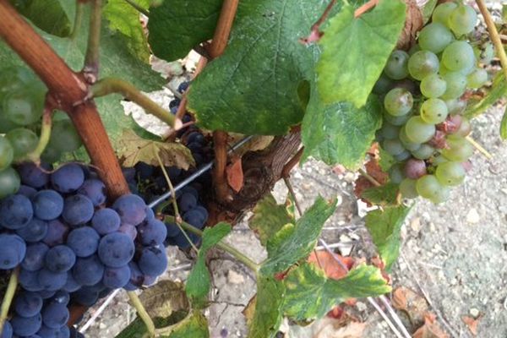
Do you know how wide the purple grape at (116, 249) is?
1.4 cm, roughly.

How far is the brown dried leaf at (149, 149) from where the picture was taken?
Looks like 45.3 cm.

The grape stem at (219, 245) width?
Maybe 0.3 cm.

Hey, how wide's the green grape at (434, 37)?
My estimate is 1.5 cm.

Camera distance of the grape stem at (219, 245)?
Looks like 46.1 cm.

